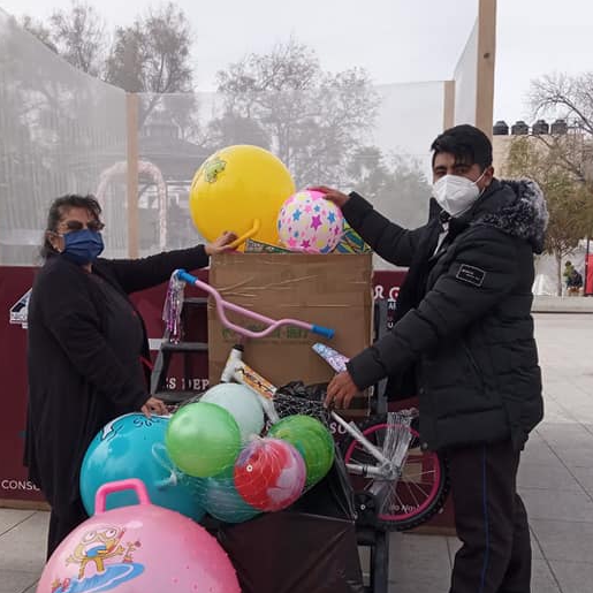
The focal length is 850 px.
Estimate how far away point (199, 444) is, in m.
2.732
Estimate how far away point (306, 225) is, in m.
3.963
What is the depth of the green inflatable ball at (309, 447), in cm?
299.1
